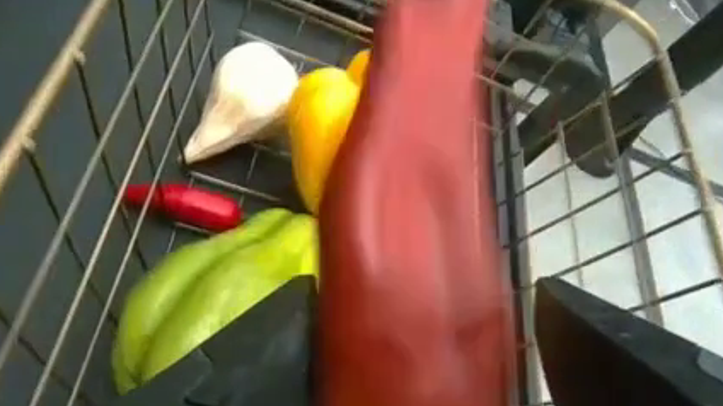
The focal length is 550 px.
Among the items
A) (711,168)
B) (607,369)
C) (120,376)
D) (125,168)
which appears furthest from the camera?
(711,168)

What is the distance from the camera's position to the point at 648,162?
2121mm

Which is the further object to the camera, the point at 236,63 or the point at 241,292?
the point at 236,63

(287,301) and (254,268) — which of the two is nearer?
(287,301)

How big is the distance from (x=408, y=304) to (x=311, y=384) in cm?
2.3

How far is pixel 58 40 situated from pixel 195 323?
0.185 metres

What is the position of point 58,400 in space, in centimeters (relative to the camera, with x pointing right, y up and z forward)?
(-10.9, -7.1, 20.2)

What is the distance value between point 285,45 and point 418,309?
288 millimetres

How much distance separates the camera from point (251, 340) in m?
0.078

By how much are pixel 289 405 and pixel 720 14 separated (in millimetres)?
1854

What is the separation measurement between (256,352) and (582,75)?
37.1 cm

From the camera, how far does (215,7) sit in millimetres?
334

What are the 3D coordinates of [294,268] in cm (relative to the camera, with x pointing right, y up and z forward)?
(-2.4, -2.4, 20.2)

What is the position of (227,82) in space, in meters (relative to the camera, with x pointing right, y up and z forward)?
(-0.061, 0.055, 0.258)

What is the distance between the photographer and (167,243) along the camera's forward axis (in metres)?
0.248

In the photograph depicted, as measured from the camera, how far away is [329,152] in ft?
0.760

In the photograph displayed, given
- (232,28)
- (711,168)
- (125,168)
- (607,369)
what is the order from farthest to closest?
(711,168)
(232,28)
(125,168)
(607,369)

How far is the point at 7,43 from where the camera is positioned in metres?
0.266

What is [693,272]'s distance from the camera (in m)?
1.901

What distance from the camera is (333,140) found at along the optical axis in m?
0.231

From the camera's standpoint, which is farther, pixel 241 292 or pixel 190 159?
pixel 190 159

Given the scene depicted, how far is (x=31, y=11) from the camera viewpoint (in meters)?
0.281

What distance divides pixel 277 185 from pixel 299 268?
89mm
